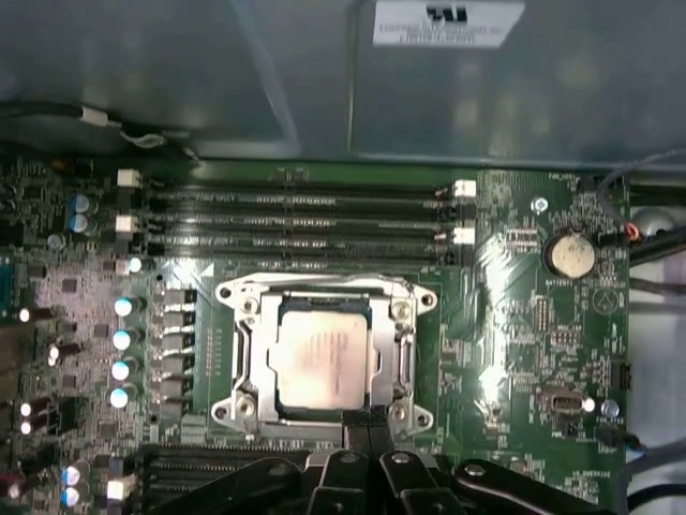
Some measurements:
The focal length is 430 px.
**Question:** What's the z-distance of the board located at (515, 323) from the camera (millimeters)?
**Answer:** 199 millimeters

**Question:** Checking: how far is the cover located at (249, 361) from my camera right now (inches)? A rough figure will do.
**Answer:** 8 inches

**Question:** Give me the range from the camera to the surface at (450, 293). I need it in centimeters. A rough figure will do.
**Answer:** 20 centimeters

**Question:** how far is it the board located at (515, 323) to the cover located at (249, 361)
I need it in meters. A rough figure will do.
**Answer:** 0.12 meters

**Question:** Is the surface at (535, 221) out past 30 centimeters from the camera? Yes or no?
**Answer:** no

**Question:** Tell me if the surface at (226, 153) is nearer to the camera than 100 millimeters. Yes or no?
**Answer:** no

